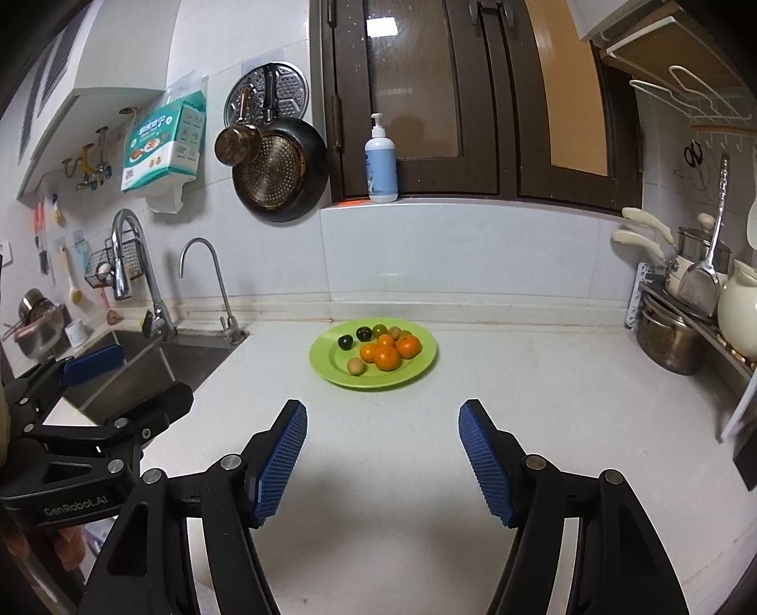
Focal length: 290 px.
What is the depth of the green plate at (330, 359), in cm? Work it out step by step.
True size ≈ 21.7 cm
Edges: (310, 361), (436, 344)
Size in pixels = √((436 - 310)² + (361 - 344)²) = 127 px
Distance = focal length · true size / size in pixels = 290 · 21.7 / 127 = 49.6 cm
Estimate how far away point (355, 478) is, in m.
0.291
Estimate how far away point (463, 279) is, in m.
0.572
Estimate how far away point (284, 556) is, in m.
0.202
